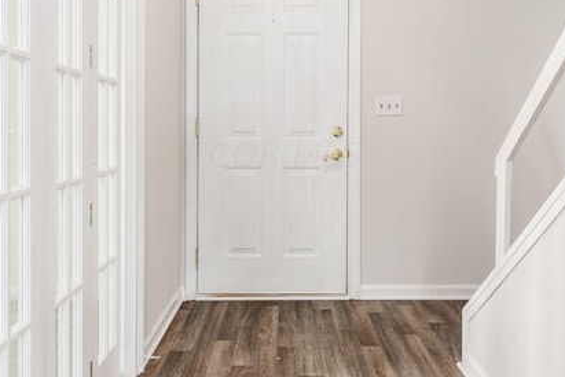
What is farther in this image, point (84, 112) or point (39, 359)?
point (84, 112)

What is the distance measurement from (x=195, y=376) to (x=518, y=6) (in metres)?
2.78

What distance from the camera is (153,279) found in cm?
297

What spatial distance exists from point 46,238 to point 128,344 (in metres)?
1.01

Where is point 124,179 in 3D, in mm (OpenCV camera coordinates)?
(-634, -37, 2537)

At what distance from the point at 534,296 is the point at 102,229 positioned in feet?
4.92

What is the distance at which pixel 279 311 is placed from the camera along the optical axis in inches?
143

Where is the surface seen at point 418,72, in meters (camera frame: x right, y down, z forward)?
(0.81, -0.69, 3.77)

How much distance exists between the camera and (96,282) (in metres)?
2.21

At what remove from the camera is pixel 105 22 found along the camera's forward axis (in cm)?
231

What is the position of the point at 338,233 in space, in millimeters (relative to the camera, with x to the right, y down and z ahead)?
(340, 268, 3871)

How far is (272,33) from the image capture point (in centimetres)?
374

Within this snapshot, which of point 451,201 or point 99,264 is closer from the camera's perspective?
point 99,264

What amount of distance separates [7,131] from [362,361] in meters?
1.92

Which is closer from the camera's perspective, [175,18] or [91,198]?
[91,198]

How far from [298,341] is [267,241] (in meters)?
0.89

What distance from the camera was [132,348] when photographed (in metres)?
2.60

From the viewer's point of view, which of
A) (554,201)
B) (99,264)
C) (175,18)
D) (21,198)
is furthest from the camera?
(175,18)

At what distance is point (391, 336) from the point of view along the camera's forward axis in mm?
3189

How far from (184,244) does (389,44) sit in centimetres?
171

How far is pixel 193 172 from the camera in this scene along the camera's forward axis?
3.81 meters

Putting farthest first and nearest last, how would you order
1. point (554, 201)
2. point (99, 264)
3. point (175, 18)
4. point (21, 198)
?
1. point (175, 18)
2. point (99, 264)
3. point (554, 201)
4. point (21, 198)

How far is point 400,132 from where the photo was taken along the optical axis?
3802 millimetres
